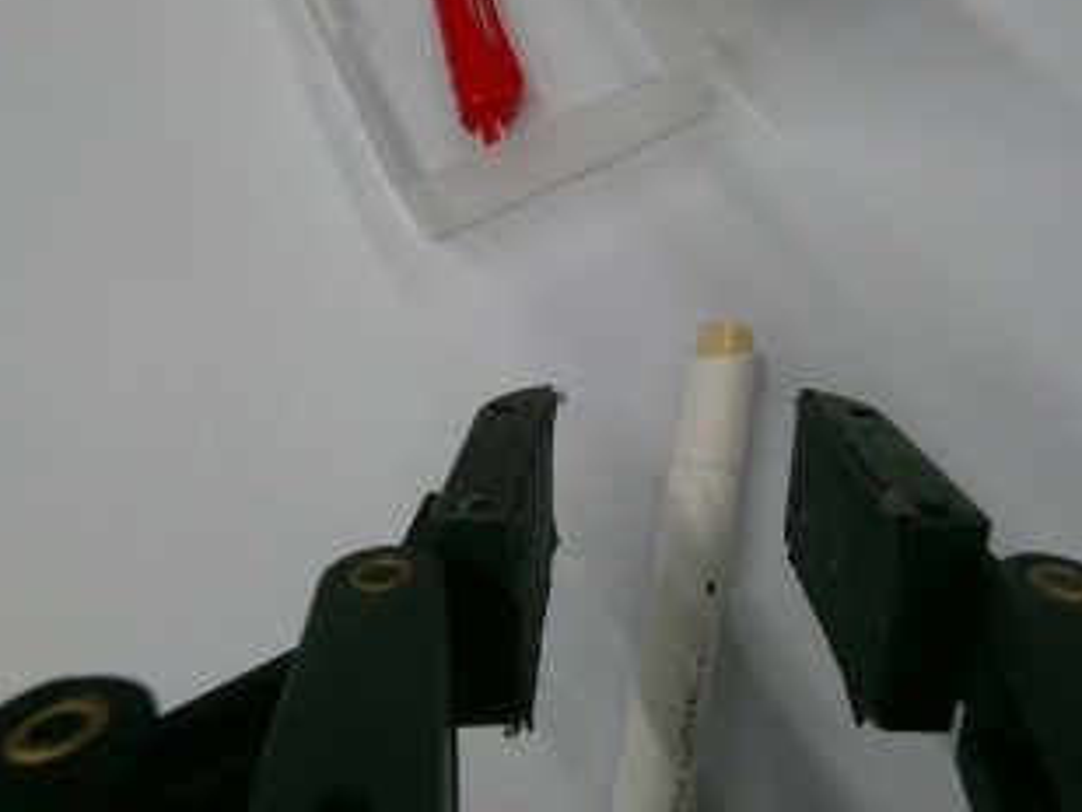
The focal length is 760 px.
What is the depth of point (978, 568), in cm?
6.9
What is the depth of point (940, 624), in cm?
7.1
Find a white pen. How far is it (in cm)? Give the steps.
Pixel: (691, 551)
Edges: (654, 564), (727, 574)
Size in pixels = √((727 − 654)² + (574 − 564)²) = 74 px
True size ≈ 1.2 cm
Distance from the camera = focal length × true size ÷ size in pixels = 760 × 1.2 ÷ 74 = 12.3 cm
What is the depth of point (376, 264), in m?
0.167
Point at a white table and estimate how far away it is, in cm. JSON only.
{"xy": [120, 407], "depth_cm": 16.0}
